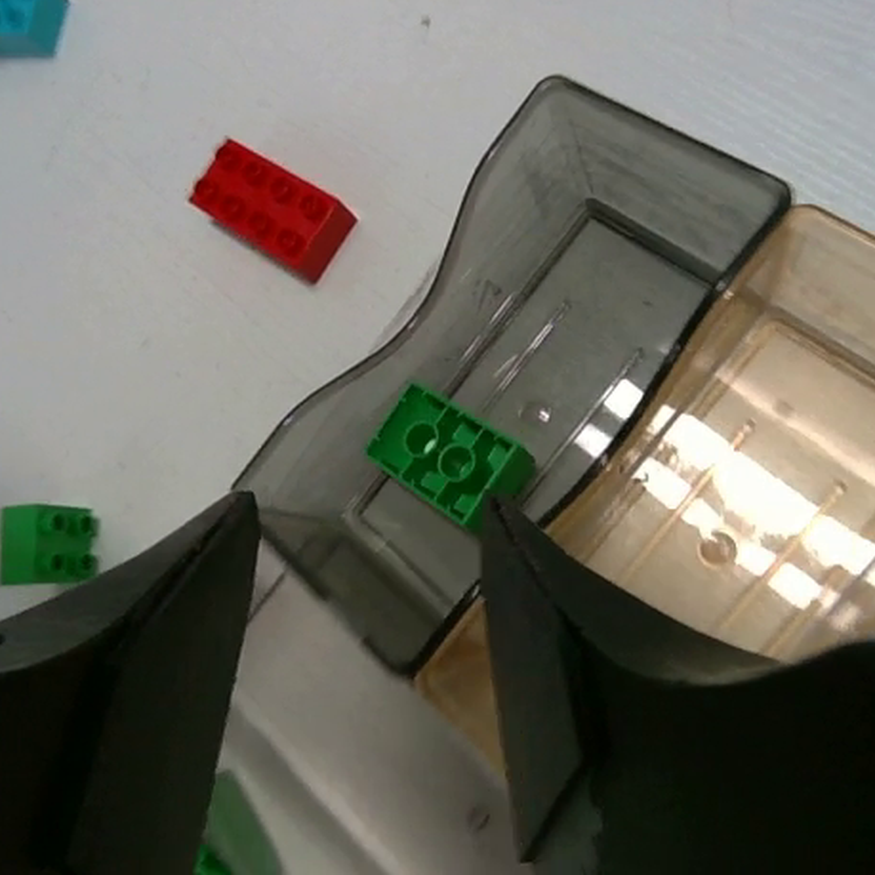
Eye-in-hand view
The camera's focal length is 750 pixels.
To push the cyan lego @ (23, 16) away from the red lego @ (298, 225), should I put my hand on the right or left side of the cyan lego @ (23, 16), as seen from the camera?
right

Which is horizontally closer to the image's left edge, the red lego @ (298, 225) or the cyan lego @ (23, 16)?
the cyan lego

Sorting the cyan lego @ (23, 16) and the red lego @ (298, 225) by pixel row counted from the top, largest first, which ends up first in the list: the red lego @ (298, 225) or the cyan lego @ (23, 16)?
the red lego

